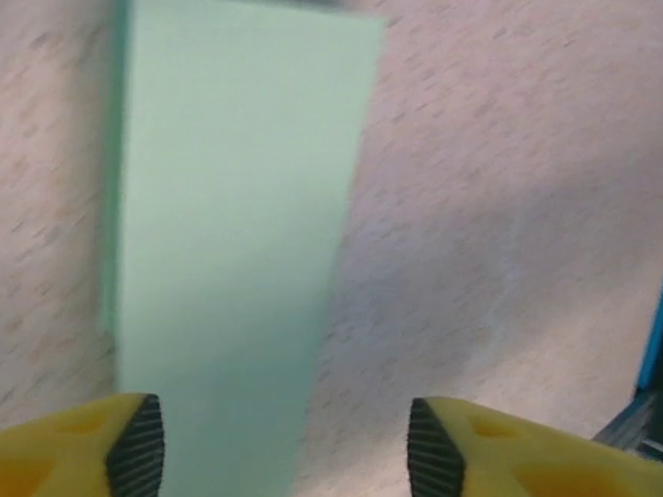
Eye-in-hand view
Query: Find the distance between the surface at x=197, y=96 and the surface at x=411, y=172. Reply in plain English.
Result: Going straight from the surface at x=197, y=96 to the surface at x=411, y=172 covers 125 mm.
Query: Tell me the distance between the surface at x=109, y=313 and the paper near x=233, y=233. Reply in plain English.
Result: The paper near x=233, y=233 lies at a distance from the surface at x=109, y=313 of about 46 mm.
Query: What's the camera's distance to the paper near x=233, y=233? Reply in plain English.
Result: The distance between the lens and the paper near x=233, y=233 is 194 mm.
